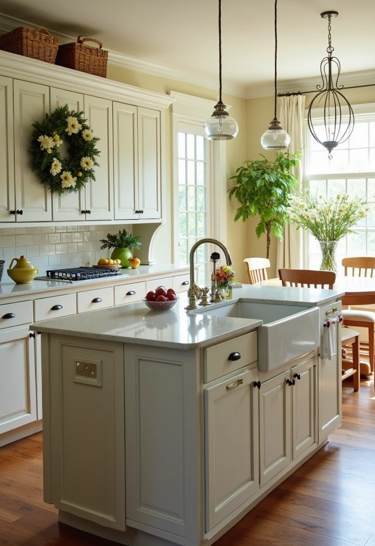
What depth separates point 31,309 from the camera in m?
3.69

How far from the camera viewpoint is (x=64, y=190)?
165 inches

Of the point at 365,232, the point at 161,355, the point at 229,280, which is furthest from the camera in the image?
the point at 365,232

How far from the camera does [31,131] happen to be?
397 cm

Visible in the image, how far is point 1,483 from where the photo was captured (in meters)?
3.13

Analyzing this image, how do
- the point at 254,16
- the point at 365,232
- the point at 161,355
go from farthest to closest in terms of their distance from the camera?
the point at 365,232, the point at 254,16, the point at 161,355

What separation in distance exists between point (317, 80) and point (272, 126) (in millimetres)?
3265

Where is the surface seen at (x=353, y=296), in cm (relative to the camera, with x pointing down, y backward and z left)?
(18, -454, -126)

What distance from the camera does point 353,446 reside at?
3615 millimetres

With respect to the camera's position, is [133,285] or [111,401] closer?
[111,401]

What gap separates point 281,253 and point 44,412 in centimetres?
443

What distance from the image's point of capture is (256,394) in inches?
105

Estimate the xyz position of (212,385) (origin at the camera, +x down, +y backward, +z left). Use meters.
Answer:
(0.44, -2.36, -0.10)

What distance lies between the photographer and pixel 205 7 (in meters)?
4.04

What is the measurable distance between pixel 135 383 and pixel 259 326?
0.64 metres

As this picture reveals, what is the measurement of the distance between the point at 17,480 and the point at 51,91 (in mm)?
2532

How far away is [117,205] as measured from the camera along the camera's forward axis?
4755 mm

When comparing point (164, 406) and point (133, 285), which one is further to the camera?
point (133, 285)

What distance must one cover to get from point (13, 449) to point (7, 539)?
3.50ft

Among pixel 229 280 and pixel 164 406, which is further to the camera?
pixel 229 280

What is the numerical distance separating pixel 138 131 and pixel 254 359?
2844 mm

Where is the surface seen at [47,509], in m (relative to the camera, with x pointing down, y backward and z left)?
(1.13, -2.87, 0.67)

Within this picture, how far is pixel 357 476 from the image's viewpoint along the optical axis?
319 centimetres
